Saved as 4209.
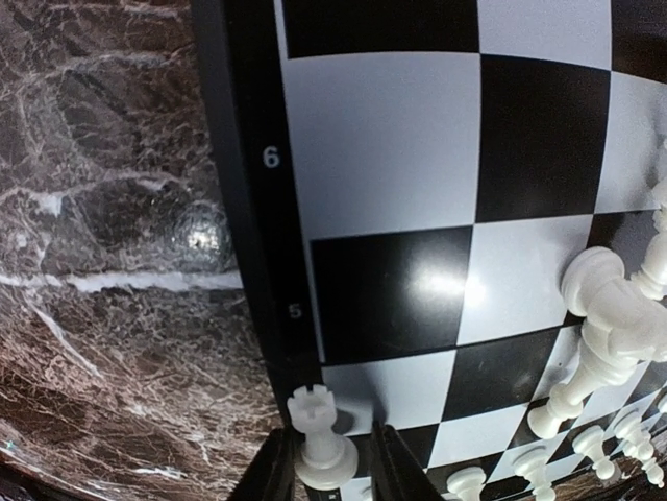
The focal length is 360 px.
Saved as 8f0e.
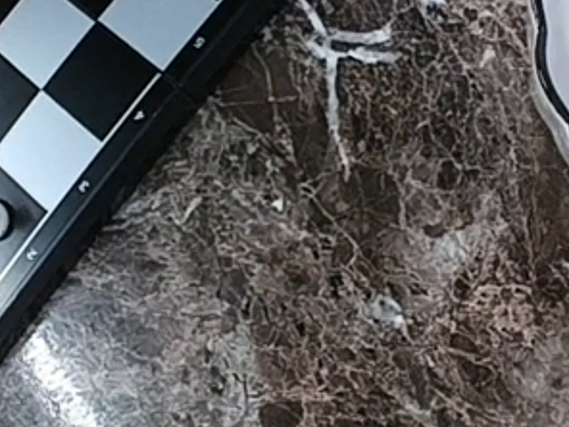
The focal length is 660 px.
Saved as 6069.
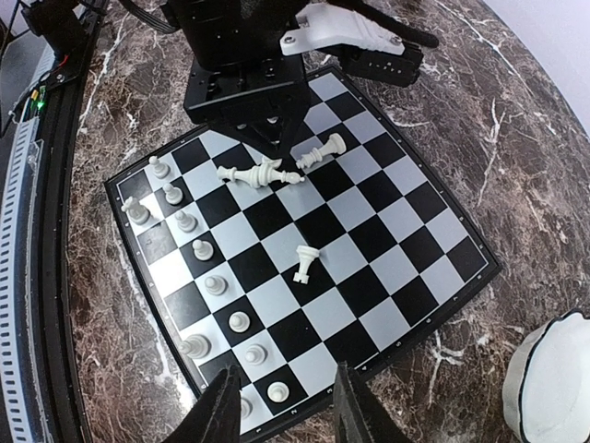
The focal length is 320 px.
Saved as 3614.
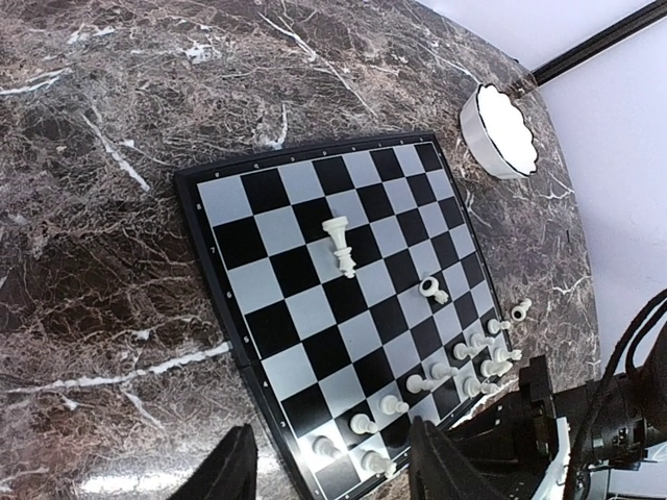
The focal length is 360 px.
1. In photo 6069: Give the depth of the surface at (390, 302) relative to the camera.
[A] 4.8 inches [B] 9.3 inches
B
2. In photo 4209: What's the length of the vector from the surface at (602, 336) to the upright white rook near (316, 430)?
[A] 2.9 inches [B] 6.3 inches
A
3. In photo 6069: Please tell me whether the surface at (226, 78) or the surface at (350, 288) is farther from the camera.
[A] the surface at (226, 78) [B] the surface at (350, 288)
B
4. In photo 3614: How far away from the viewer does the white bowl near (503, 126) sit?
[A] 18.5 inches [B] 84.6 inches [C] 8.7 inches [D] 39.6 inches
A
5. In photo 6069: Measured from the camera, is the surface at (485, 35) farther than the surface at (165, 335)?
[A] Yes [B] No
A
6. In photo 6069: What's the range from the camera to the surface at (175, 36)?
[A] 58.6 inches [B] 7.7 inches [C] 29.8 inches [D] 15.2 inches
D
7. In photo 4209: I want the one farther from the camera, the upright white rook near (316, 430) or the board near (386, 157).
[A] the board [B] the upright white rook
B
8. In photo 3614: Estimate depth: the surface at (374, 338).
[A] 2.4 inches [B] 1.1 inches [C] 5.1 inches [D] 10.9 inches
D
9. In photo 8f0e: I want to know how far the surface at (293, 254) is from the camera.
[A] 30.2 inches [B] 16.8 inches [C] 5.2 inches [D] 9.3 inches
D
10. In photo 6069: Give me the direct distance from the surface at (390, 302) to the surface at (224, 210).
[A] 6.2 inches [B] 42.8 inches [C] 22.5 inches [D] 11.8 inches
A
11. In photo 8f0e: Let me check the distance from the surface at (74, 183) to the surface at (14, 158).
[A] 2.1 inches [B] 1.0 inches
B
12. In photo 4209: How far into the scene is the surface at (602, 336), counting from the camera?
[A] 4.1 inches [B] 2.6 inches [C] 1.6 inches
B
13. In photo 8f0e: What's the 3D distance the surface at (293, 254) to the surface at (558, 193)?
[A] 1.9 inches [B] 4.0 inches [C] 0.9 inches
B
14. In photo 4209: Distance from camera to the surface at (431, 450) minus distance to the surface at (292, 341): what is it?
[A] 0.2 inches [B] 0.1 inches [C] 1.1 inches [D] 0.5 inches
C
